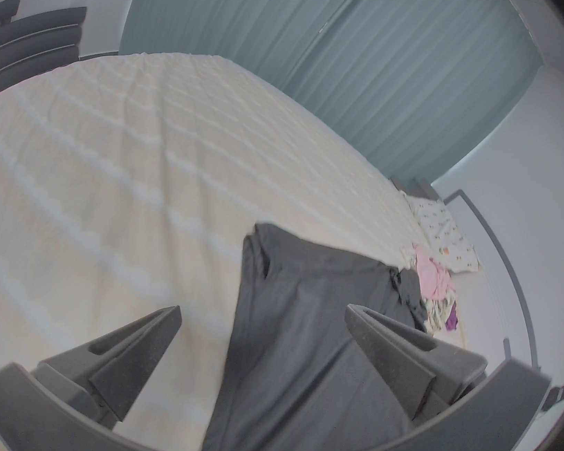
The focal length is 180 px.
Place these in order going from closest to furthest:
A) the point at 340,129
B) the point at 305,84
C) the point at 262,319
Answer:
1. the point at 262,319
2. the point at 305,84
3. the point at 340,129

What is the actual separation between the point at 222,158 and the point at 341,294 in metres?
0.280

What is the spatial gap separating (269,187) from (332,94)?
4.416ft

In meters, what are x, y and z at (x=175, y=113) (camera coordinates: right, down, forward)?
(-0.191, -0.206, 0.259)

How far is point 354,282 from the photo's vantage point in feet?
0.955

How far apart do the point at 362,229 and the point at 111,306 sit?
0.483 meters

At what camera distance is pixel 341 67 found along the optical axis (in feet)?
3.325

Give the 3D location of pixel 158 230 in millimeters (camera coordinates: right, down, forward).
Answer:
(-120, 5, 151)

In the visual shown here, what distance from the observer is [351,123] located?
131.1cm

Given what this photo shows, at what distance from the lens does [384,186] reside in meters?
1.010

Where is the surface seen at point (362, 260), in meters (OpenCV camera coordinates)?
(0.161, 0.068, 0.341)

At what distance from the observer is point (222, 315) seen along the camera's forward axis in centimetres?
14.8

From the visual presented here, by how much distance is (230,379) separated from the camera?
117 mm

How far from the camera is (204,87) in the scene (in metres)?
0.393

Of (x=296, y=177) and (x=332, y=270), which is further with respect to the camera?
(x=296, y=177)

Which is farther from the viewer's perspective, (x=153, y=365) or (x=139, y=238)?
(x=139, y=238)

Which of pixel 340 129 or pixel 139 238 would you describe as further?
pixel 340 129

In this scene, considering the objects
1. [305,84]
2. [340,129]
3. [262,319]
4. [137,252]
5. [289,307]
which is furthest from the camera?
[340,129]

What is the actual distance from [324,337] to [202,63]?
3.122 feet

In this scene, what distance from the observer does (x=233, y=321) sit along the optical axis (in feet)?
0.496

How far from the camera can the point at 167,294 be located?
12.9 cm

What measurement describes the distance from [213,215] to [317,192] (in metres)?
0.258

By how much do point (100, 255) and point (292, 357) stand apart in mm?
205
